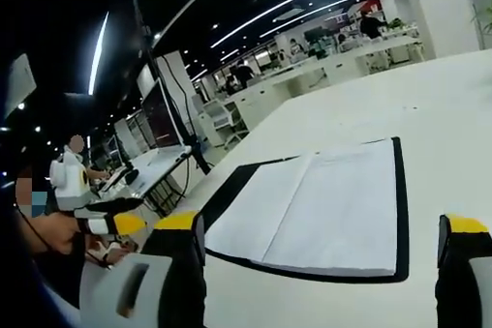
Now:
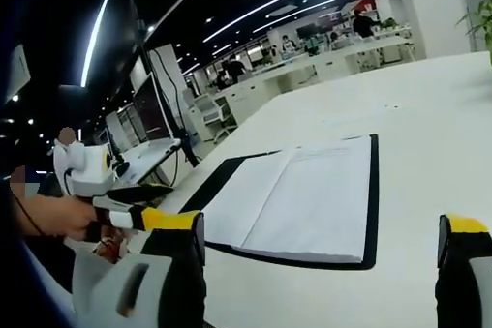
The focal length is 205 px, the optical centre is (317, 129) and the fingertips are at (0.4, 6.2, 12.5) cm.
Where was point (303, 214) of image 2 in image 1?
[328, 225]
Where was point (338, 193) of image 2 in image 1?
[364, 202]
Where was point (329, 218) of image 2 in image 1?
[357, 228]
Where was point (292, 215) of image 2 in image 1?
[317, 226]
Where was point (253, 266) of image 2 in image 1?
[274, 281]
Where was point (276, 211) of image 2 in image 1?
[298, 222]
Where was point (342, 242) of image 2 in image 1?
[373, 254]
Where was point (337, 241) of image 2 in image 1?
[368, 254]
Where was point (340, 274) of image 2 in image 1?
[371, 287]
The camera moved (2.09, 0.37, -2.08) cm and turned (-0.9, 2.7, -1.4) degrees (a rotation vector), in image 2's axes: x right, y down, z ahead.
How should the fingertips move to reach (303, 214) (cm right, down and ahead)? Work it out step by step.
Match in image 1: (328, 225)
Lens distortion: too large to triangulate
Estimated depth ≈ 30.2 cm
Right of the camera ≈ -2.2 cm
Down from the camera ≈ 13.4 cm
Offset = (right, down, depth) - fingertips = (-2.2, 13.4, 30.2) - (0.4, 6.2, 12.5) = (-2.6, 7.2, 17.7) cm
Between the fingers? no
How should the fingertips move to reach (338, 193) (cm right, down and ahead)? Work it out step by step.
Match in image 1: (364, 202)
Lens distortion: too large to triangulate
Estimated depth ≈ 32.1 cm
Right of the camera ≈ 3.4 cm
Down from the camera ≈ 10.6 cm
Offset = (right, down, depth) - fingertips = (3.4, 10.6, 32.1) - (0.4, 6.2, 12.5) = (3.0, 4.4, 19.6) cm
Between the fingers? no
